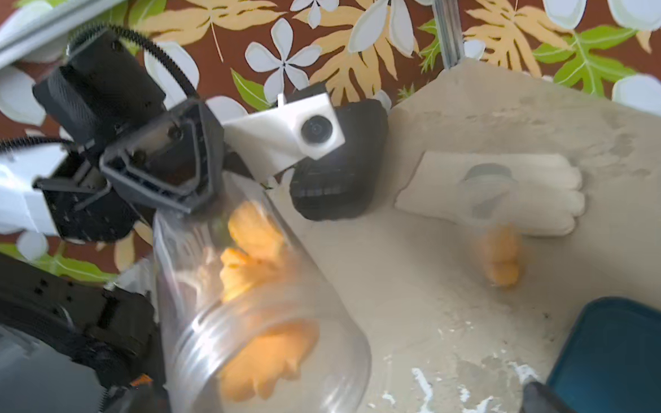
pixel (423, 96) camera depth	0.788 m
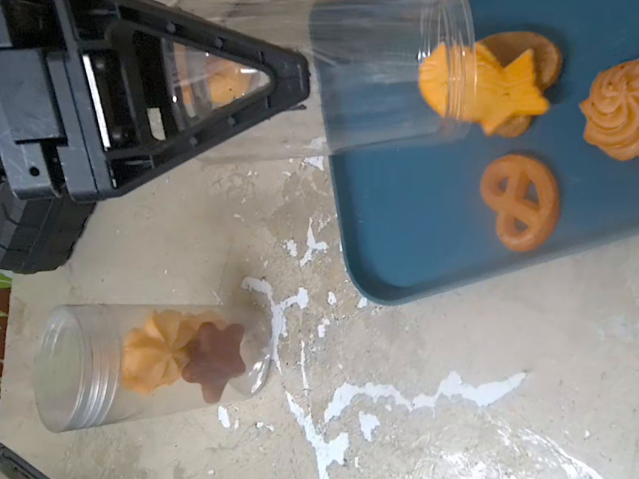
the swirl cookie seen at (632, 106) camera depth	0.195 m
